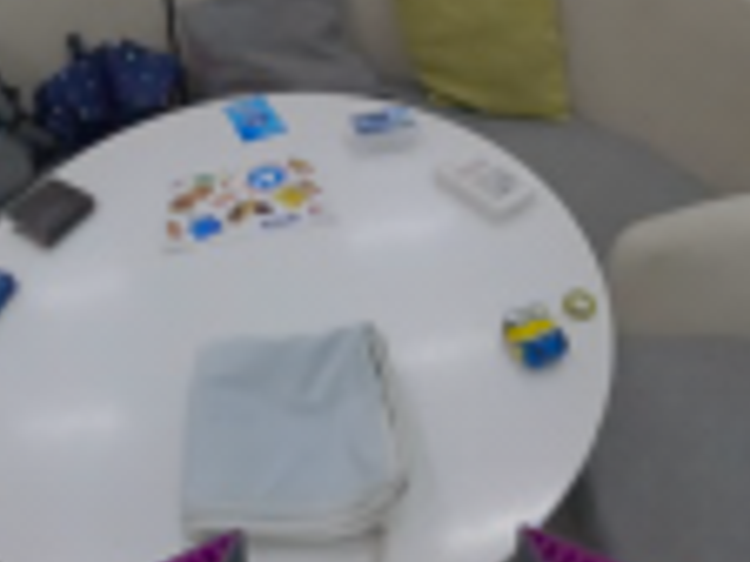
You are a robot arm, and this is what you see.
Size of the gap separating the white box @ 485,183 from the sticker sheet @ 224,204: 14.7 cm
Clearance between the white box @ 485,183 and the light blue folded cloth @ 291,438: 23.9 cm
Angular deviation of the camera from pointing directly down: 43°
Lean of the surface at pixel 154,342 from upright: 90°
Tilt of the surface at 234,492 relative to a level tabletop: 1°
